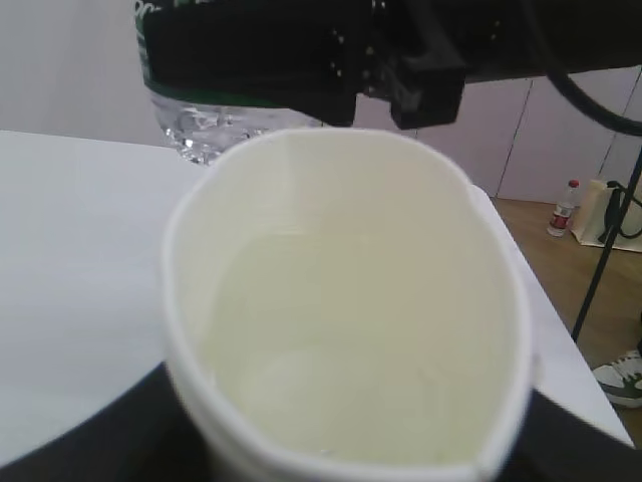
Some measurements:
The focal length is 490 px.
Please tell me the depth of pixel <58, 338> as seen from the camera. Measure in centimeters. About 27.0 centimeters
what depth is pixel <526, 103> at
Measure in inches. About 72.9 inches
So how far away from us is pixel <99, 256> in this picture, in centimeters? About 33.9 centimeters
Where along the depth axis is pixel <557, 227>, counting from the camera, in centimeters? About 186.3 centimeters
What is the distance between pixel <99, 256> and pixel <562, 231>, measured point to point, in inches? About 72.3 inches
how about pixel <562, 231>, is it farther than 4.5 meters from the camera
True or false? False
